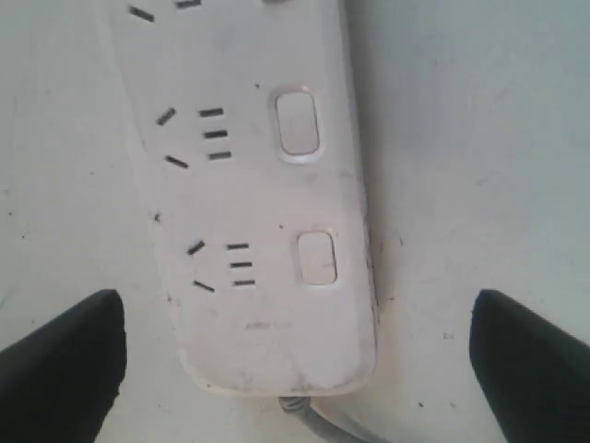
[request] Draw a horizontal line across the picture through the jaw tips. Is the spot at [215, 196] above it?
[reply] Yep.
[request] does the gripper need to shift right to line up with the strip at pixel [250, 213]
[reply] Nope.
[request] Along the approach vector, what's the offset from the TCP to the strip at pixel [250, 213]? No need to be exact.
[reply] Roughly 0.03 m.
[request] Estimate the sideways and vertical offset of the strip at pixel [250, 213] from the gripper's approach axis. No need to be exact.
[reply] Left 0.01 m / up 0.02 m.
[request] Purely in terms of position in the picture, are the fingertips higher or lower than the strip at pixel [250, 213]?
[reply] Lower.
